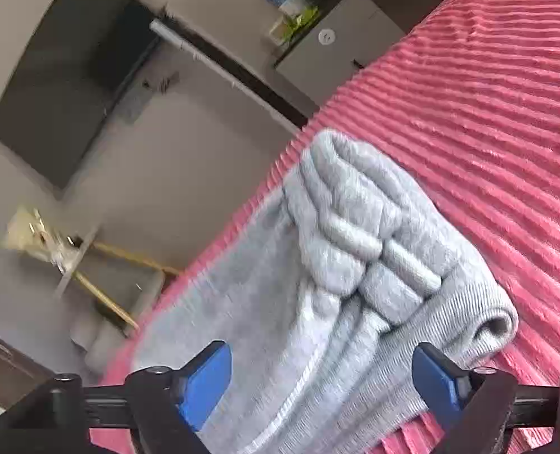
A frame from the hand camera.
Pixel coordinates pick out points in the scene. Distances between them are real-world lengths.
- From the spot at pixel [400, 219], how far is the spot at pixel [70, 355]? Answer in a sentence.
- It's about 297.4 cm.
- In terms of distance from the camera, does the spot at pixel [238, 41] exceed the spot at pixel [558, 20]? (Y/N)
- Y
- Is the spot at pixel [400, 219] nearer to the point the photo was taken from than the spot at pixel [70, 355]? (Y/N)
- Y
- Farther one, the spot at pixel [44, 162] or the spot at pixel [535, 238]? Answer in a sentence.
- The spot at pixel [44, 162] lies farther out.
